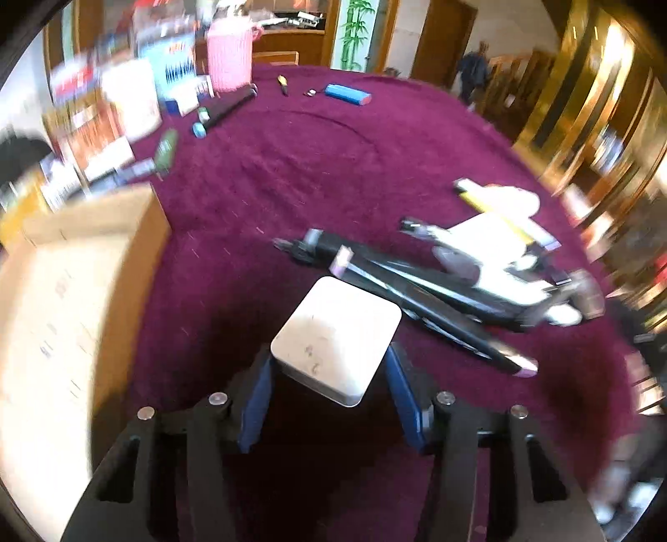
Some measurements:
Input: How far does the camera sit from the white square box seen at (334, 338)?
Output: About 10.8 cm.
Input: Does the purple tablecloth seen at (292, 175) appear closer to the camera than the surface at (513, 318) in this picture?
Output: No.
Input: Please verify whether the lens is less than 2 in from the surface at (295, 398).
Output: No.
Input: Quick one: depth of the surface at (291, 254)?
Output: It's about 15.6 cm away.
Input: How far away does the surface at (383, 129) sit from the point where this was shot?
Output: Estimated at 28.2 cm.
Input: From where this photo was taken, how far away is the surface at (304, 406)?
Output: That's 11.3 cm.
